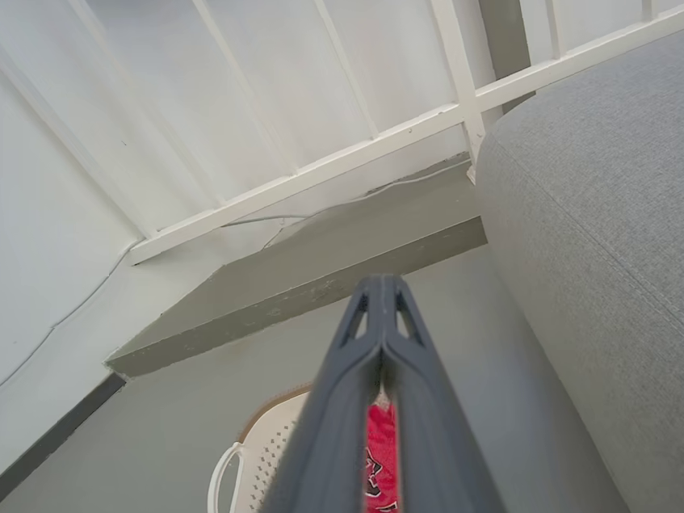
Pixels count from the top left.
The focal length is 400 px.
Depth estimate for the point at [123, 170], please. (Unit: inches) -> ~37.4 inches
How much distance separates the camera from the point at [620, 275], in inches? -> ~10.0 inches
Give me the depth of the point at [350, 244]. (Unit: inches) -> ~36.5 inches
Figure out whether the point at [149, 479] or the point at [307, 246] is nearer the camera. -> the point at [149, 479]
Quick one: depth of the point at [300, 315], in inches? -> ~35.9 inches
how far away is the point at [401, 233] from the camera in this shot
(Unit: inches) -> ~33.8 inches
